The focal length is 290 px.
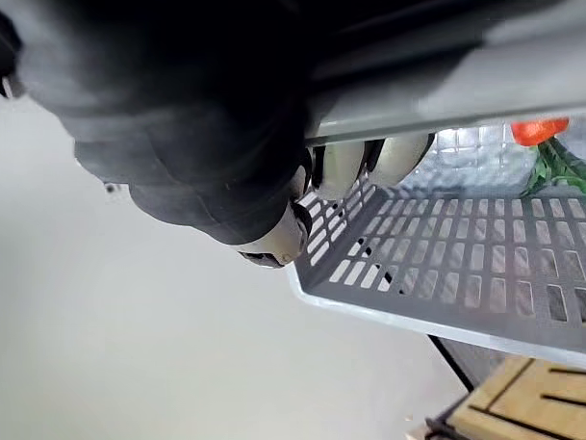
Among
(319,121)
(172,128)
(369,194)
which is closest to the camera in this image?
(172,128)

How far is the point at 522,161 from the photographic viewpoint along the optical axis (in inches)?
10.97

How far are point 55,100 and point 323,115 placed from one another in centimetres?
5.4

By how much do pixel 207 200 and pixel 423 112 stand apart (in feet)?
0.171

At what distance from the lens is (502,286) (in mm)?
235

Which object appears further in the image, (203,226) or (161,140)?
(203,226)

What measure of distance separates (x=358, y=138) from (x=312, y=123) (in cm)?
1.2

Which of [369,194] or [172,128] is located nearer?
[172,128]

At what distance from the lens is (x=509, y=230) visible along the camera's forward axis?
0.277 meters

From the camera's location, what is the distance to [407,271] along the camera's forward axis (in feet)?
0.934

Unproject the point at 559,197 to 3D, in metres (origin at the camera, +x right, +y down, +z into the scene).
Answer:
(0.253, -0.021, 0.283)

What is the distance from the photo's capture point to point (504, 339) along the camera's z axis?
0.668 feet

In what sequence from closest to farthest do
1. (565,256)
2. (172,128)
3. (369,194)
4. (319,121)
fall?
(172,128) → (319,121) → (565,256) → (369,194)

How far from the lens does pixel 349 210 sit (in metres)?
0.360

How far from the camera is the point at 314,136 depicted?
0.076m

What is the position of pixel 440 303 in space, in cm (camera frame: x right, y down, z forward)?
(12.2, 7.0, 24.4)

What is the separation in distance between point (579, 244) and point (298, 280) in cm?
23.7

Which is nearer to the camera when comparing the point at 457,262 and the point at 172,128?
the point at 172,128

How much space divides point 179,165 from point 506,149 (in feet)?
1.056

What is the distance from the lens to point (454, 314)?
0.232 m

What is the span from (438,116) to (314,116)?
0.091ft

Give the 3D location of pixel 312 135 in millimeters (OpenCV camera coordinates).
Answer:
(5, -22, 76)

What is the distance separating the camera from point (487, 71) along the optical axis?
5.6cm
